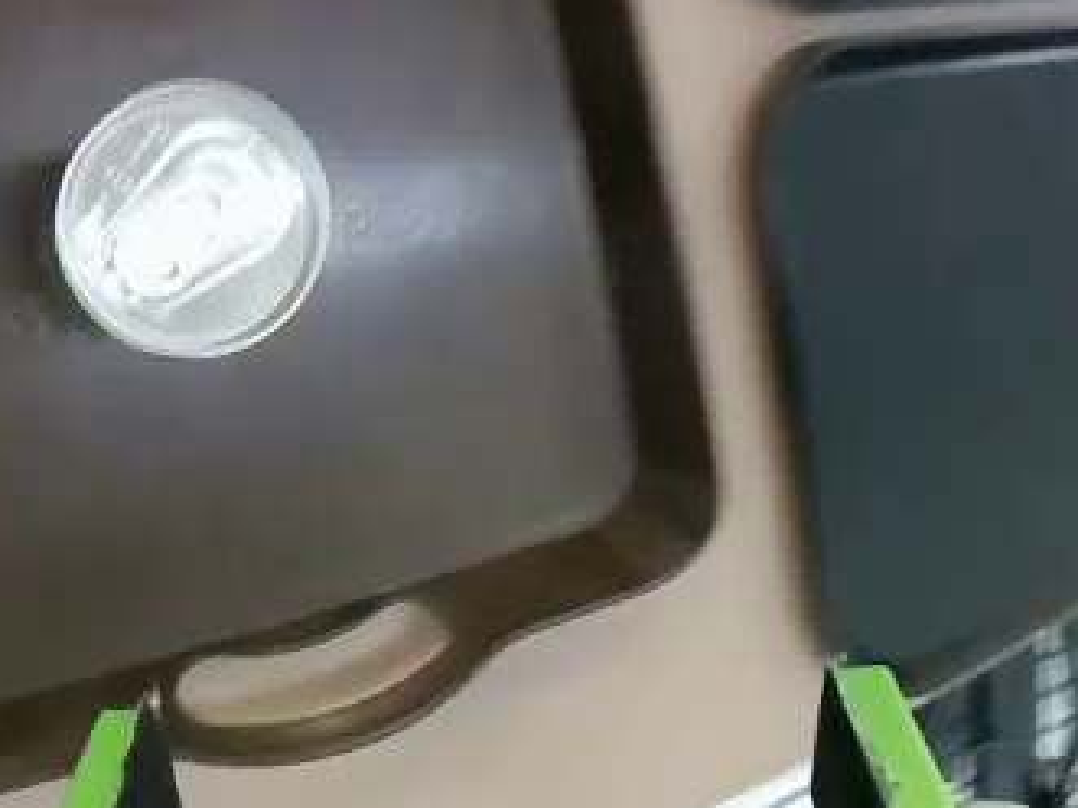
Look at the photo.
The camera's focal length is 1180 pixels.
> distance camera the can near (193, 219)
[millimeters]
220mm
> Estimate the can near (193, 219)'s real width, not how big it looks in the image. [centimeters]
5.4cm
